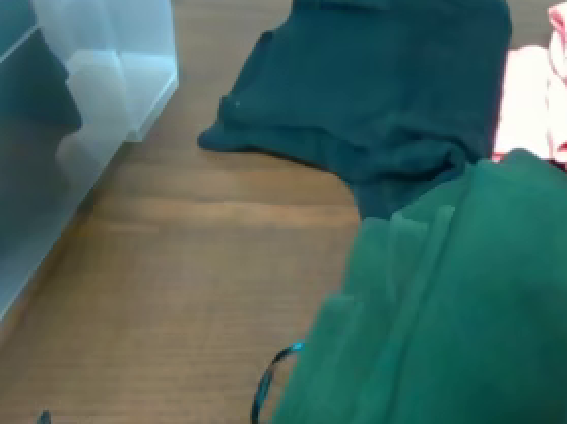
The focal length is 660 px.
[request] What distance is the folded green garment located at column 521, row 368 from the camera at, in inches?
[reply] 6.9 inches
